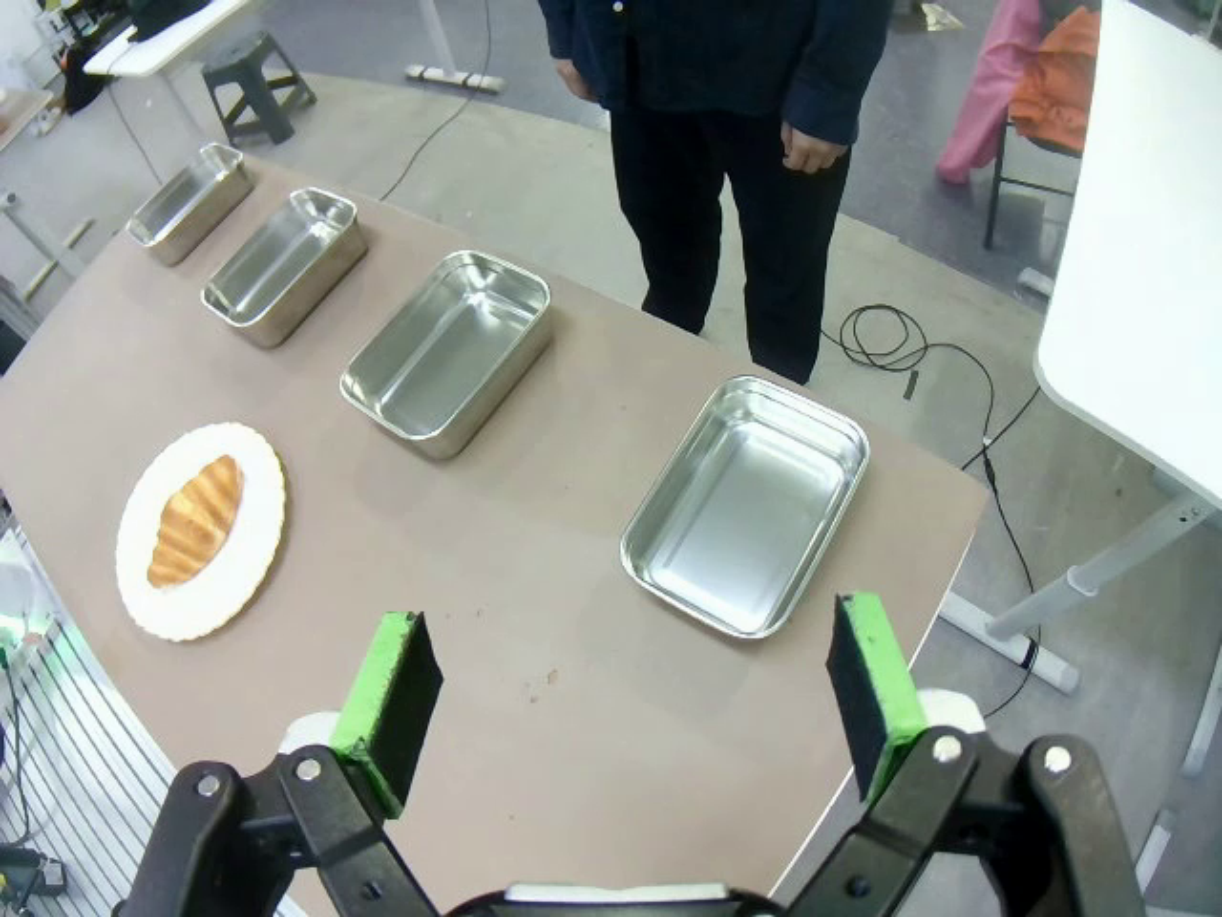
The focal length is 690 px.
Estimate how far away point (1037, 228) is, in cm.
168.5
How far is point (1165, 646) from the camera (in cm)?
115.0
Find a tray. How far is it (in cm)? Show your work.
Pixel: (728, 539)
Edge pixels: (670, 462), (824, 547)
Span in pixels = sqrt((824 - 670)^2 + (547 - 462)^2) = 176 px
Actual span: about 13.1 cm
Depth = focal length * actual span / span in pixels = 690 * 13.1 / 176 = 51.4 cm
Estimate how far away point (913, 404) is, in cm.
151.1
